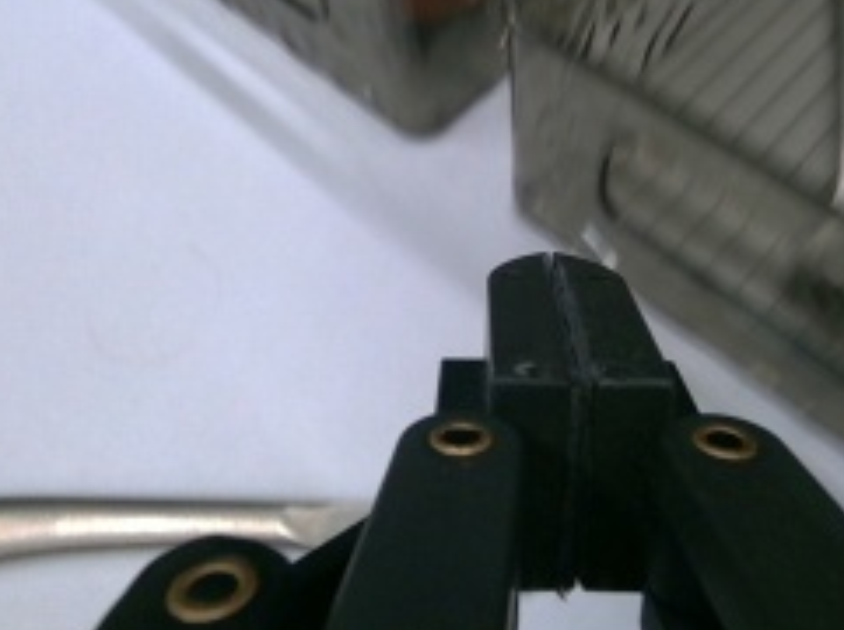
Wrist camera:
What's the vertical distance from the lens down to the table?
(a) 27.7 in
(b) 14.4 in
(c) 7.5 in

c

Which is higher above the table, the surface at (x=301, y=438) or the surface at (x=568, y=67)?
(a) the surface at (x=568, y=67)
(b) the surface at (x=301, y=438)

a

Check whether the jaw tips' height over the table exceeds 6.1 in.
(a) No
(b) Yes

a

